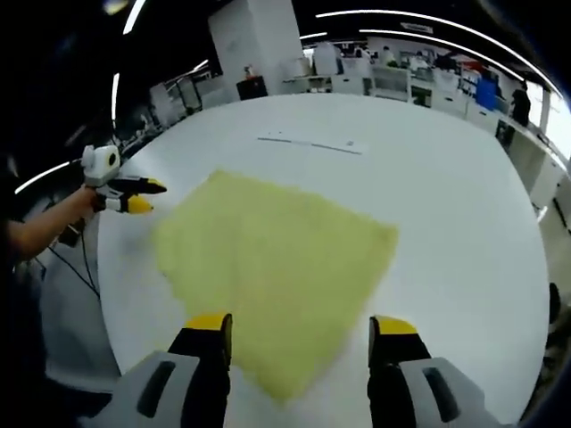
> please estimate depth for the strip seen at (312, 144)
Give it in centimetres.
38.5 centimetres from the camera.
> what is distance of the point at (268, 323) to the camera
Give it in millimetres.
Looks like 163 millimetres.
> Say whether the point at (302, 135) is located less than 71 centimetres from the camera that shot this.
yes
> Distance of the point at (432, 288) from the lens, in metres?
Approximately 0.152 metres.
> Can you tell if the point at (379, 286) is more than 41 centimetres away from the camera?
no
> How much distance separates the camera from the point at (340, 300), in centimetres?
Depth: 16.3 centimetres.
